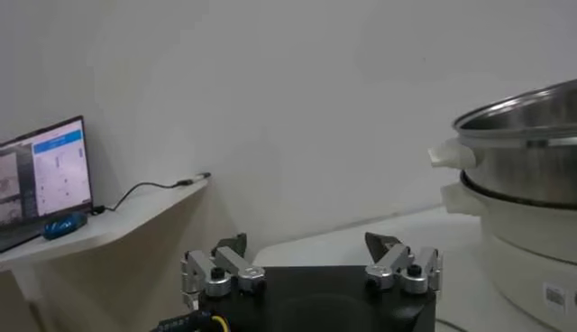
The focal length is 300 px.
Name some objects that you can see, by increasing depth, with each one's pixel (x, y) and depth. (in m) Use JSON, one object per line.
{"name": "white electric steamer pot", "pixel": [516, 157], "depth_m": 0.273}
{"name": "blue computer mouse", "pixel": [59, 227], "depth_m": 0.513}
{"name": "black cable", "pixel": [96, 210], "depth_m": 0.673}
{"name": "black laptop", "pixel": [44, 173], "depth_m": 0.782}

